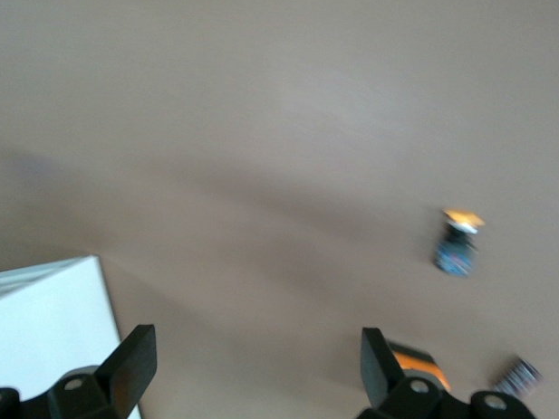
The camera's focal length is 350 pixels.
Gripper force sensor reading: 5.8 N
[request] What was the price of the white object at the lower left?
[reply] The price of the white object cannot be determined from the photo.
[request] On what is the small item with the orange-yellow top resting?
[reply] On a plain greyish surface
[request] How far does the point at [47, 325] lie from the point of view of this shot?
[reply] 42.6 cm
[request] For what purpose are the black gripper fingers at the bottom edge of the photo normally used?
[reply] Grasping and holding objects
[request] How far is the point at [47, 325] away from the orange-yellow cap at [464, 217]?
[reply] 53.2 cm
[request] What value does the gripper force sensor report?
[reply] The gripper force sensor reports 5.8 N.
